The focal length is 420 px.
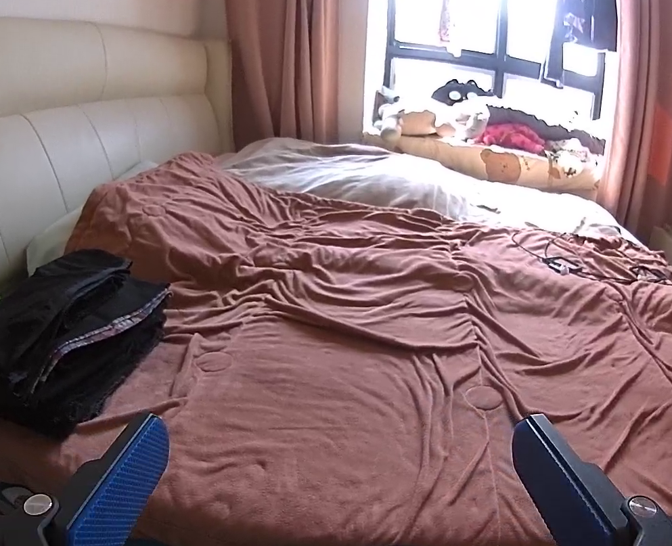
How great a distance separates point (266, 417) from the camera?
0.470m

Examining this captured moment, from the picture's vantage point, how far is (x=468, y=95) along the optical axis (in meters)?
2.043

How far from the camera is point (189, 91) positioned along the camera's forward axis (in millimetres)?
1542

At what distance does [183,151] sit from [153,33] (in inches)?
19.15

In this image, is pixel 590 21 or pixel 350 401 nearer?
pixel 350 401

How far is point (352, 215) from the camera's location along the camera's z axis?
3.869ft

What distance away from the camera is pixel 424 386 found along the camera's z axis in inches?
21.32

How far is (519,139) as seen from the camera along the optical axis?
5.997ft

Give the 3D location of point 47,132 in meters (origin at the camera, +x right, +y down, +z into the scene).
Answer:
(-0.695, -0.348, 0.788)

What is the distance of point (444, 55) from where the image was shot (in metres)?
2.055

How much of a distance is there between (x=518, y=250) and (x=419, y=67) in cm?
158.8

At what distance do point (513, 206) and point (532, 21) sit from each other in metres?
1.304

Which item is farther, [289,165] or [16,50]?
[289,165]

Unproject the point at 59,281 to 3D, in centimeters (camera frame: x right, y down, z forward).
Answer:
(-37.5, 0.8, 47.4)

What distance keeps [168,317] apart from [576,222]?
1.313 m

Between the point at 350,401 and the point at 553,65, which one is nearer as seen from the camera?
the point at 350,401

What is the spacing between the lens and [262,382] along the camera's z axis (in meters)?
0.530

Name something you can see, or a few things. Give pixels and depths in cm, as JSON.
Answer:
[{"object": "wrinkled brown blanket", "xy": [401, 333], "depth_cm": 66.8}, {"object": "cream headboard", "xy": [29, 130], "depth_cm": 73.0}]
